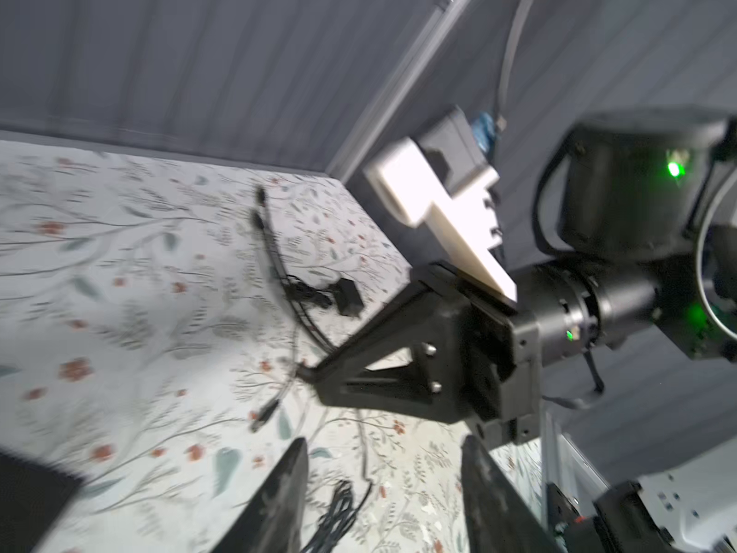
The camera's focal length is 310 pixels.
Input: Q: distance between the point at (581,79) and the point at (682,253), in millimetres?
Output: 562mm.
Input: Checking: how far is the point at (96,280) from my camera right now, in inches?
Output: 11.1in.
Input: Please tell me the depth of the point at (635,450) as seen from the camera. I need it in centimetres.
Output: 63.2cm.
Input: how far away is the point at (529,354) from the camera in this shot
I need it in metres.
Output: 0.132m.
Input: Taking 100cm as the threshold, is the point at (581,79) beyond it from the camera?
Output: No.
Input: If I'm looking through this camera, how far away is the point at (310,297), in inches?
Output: 16.8in.
